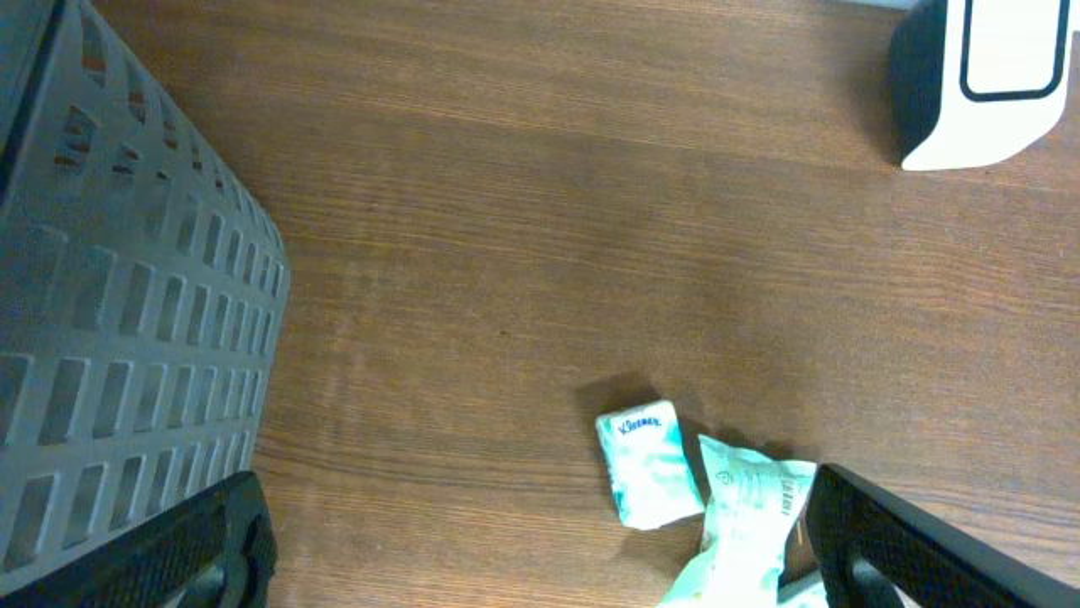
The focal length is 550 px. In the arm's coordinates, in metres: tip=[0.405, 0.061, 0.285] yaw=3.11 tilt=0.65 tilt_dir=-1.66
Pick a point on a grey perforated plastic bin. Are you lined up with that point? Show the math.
Grey perforated plastic bin: at (144, 269)
Spot straight below the gripper: (522, 433)
Offset right in the image ≈ -0.152 m
Offset up in the image ≈ 0.068 m
Image right, in the arm's axes = (cos(yaw), sin(yaw)) = (cos(3.11), sin(3.11)) = (-1.000, 0.032)
Image up, in the arm's axes = (-sin(yaw), cos(yaw)) = (-0.032, -1.000)
Move = offset right · image right + offset up · image up = -0.152 · (-1.000, 0.032) + 0.068 · (-0.032, -1.000) = (0.150, -0.073) m
New position = tip + move = (0.405, 0.061) + (0.150, -0.073) = (0.555, -0.012) m
Distance to move = √(0.150² + (-0.073)²) = 0.167 m
Lined up (within 0.02 m)? 0.167 ≥ 0.02, so no
